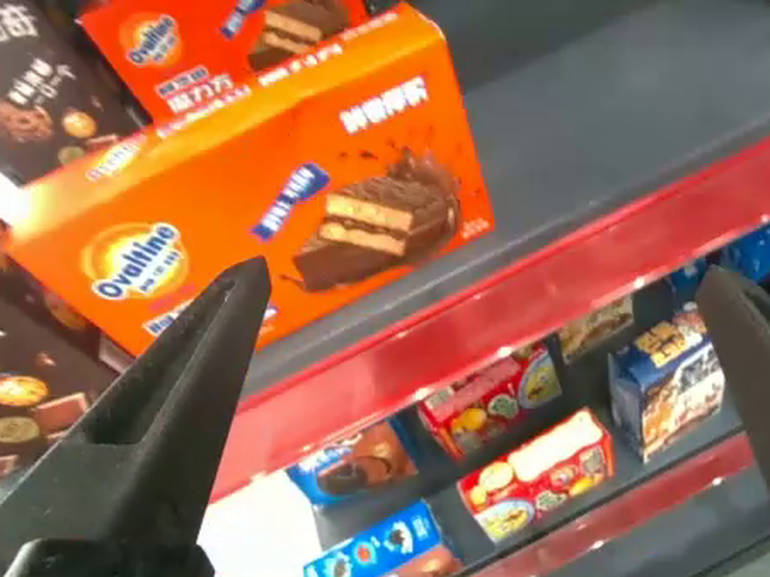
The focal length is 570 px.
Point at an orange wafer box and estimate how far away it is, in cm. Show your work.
Position in the image: (316, 176)
Endpoints: (67, 302), (464, 110)
Apparent size = sqrt((464 - 67)**2 + (302 - 110)**2) = 441 px
Actual size ~ 16.5 cm
Distance = focal length * actual size / apparent size = 570 * 16.5 / 441 = 21.3 cm
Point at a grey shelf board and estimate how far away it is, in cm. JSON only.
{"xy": [597, 125], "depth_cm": 30.4}
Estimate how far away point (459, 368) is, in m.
0.264
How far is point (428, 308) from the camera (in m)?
0.252
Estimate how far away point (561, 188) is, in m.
0.279
